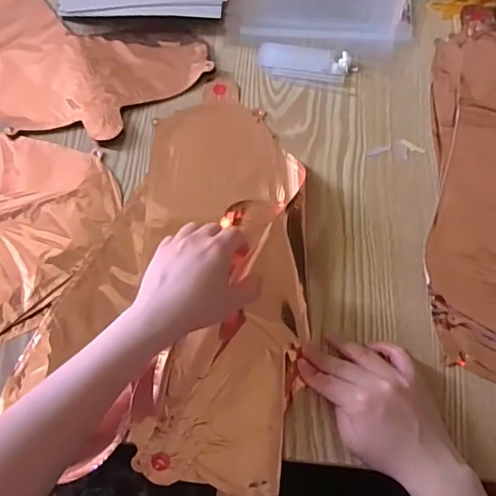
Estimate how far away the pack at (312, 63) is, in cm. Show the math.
Opposite edges: (257, 58), (356, 69)
True size ≈ 11.2 cm
Size in the image = sqrt((356 - 257)^2 + (69 - 58)^2) = 100 px
Focal length ≈ 530 px
Depth = focal length * true size / size in the image = 530 * 11.2 / 100 = 59.4 cm
